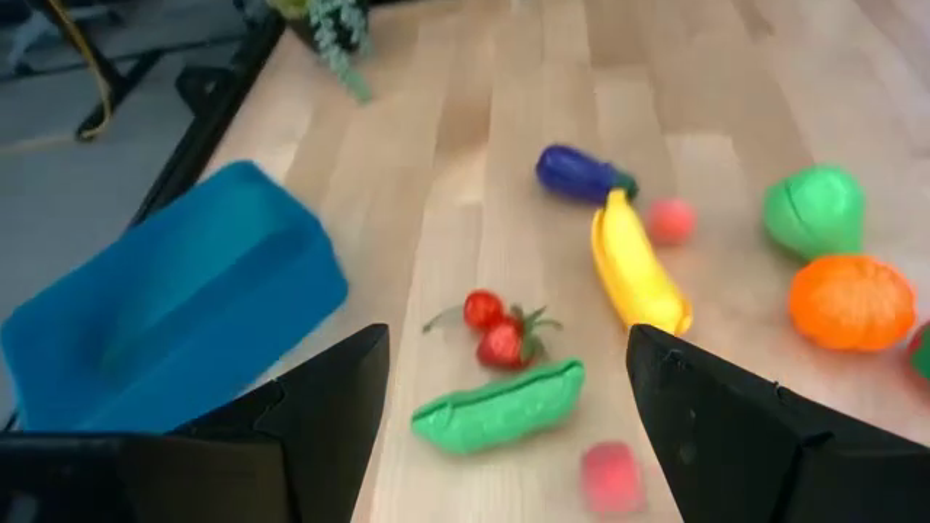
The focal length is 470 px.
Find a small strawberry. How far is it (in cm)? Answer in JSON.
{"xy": [512, 347], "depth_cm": 25.6}
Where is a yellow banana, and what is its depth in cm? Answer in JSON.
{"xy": [647, 298], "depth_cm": 24.8}
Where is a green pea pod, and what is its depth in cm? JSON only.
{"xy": [472, 420], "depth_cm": 23.5}
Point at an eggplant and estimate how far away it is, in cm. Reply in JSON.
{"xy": [579, 176], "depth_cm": 32.4}
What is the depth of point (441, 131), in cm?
42.1
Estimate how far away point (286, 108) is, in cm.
49.9
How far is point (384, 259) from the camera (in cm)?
34.6
